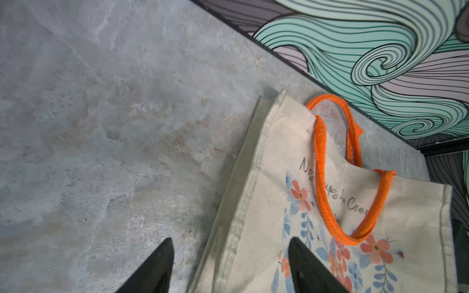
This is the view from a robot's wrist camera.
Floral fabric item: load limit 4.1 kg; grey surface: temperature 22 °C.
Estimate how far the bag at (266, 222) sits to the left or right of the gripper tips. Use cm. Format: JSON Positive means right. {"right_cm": 4.2}
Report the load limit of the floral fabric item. The load limit of the floral fabric item is 4.1 kg.
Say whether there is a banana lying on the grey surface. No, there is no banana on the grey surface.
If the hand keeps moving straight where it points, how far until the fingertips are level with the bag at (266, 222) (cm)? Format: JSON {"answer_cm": 7.6}
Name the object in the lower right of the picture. A floral fabric bag
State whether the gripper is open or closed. It is open.
